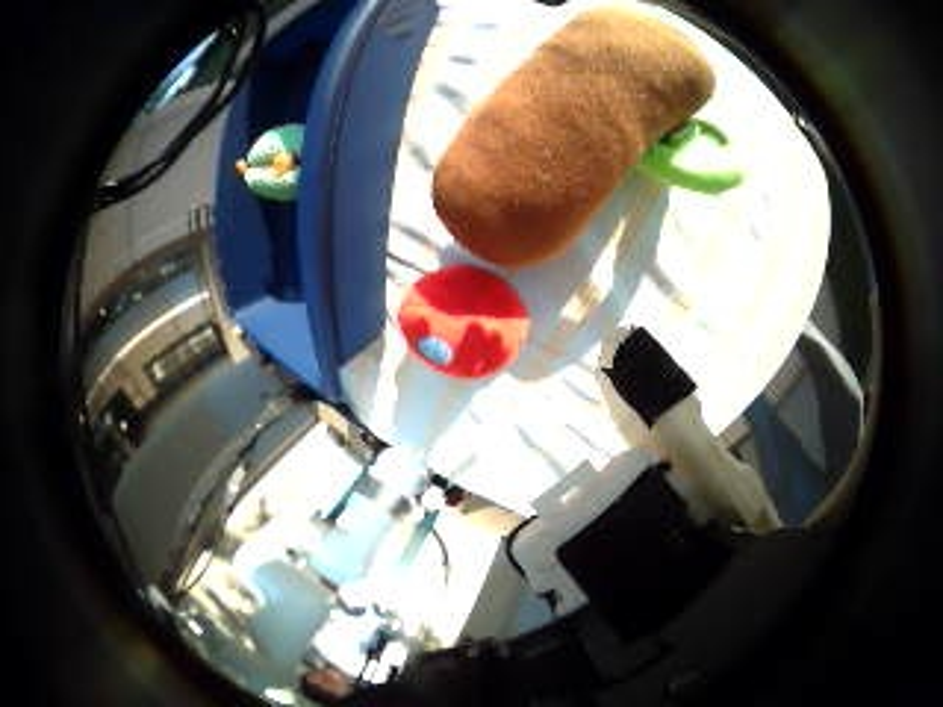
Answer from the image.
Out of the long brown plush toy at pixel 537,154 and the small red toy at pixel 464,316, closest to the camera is the long brown plush toy.
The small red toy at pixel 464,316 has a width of 7 cm.
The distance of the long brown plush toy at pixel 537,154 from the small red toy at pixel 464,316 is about 8 cm.
